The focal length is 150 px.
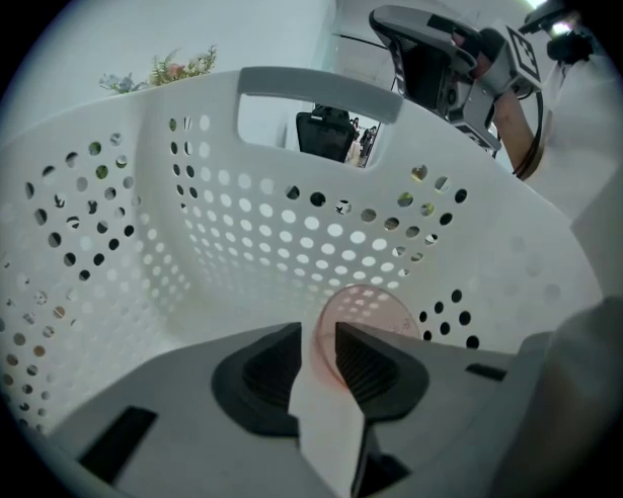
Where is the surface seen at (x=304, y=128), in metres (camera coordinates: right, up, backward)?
(-0.045, 0.711, -0.759)

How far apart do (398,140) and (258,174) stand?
0.256ft

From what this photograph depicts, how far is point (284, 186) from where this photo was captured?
8.6 centimetres

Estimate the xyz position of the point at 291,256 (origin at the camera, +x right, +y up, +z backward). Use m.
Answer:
(-0.016, -0.006, -0.117)

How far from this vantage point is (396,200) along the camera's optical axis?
0.077 m

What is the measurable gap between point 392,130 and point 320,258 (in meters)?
0.091

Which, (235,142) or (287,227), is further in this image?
(287,227)

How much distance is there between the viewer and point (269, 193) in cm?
9.0

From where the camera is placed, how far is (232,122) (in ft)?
0.214

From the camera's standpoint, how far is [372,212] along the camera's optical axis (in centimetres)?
8.5

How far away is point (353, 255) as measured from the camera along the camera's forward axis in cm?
10.6

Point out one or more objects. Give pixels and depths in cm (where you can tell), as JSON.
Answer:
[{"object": "basket wall", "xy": [245, 225], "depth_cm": 10.7}, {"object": "cup", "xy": [371, 308]}]

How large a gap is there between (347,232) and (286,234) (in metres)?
0.042

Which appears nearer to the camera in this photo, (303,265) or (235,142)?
(235,142)

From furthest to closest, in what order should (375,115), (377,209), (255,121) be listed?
(255,121), (377,209), (375,115)

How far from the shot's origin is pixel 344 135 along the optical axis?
27.91 inches

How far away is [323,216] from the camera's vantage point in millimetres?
93

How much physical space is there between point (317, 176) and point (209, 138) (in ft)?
0.235
